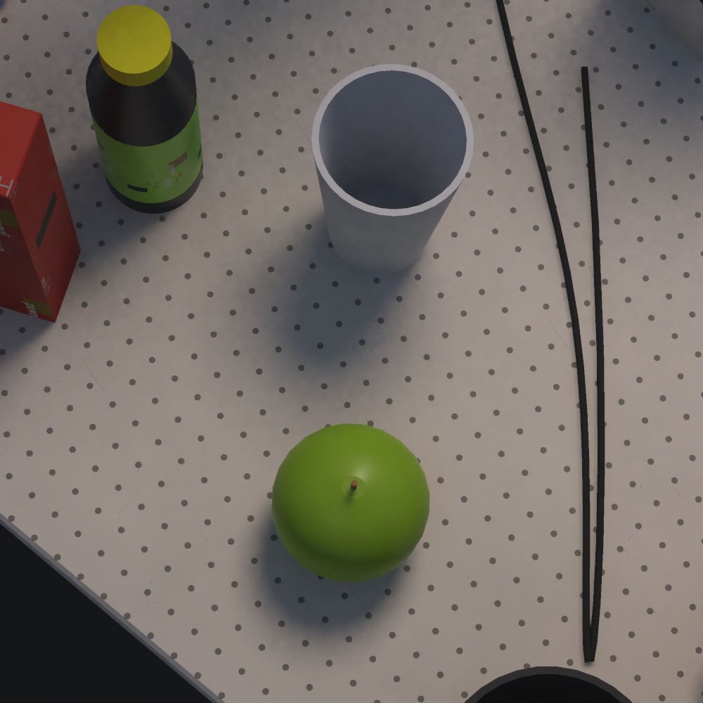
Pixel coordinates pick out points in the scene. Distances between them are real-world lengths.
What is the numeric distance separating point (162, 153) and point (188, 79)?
0.042 m

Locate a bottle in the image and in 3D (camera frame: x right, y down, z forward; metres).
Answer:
(145, 112), at (-0.086, -0.100, 0.843)

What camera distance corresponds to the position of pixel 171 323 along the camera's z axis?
938 mm

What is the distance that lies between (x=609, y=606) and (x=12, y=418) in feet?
0.933

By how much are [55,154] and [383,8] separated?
174 mm

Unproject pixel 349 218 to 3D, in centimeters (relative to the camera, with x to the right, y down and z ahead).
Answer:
(-0.1, -5.7, 86.4)

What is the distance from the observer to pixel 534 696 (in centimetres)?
87.1

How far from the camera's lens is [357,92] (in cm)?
86.5

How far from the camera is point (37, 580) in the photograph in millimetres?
1783

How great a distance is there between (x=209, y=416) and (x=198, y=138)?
127 millimetres

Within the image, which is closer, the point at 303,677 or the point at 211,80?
the point at 303,677

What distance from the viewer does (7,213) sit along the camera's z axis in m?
0.790

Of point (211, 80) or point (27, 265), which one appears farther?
point (211, 80)

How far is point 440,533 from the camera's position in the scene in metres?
0.917

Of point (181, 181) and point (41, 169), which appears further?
point (181, 181)

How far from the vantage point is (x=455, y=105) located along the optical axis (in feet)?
2.794

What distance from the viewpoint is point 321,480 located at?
0.858 meters

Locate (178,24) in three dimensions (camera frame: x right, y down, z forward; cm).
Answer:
(-8.4, -15.8, 97.8)
